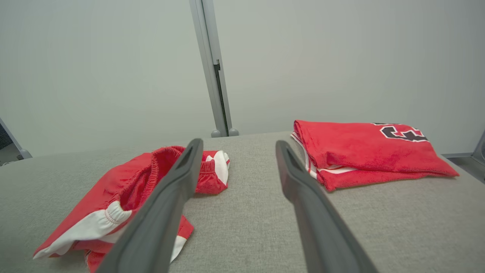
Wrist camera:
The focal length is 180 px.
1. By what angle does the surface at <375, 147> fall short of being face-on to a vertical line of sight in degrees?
5
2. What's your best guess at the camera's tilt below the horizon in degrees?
30
